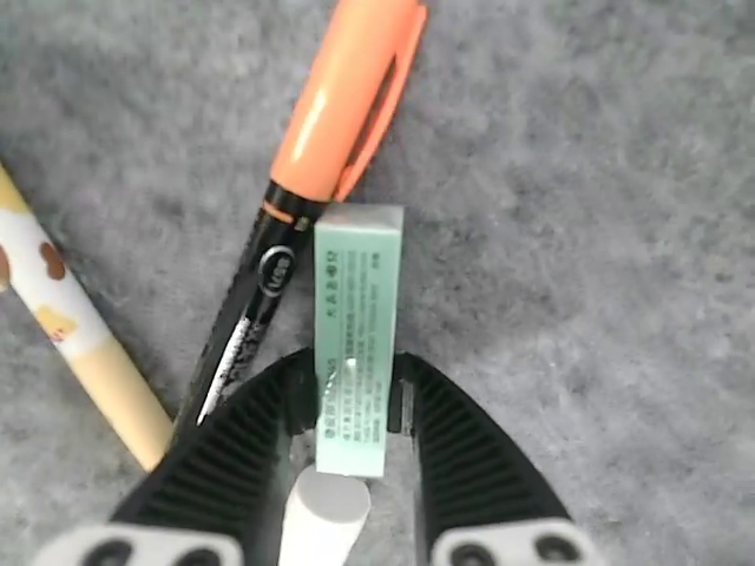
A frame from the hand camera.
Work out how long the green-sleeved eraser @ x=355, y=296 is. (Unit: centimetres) ~6.1 centimetres
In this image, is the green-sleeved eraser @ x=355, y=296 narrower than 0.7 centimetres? no
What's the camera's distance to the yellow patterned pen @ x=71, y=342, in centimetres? ~12.1 centimetres
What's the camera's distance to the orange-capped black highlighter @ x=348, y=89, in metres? ~0.096 metres
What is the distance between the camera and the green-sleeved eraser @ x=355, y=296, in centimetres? ~10.9 centimetres
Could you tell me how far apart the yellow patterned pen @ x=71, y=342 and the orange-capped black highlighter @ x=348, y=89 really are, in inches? ~3.3 inches
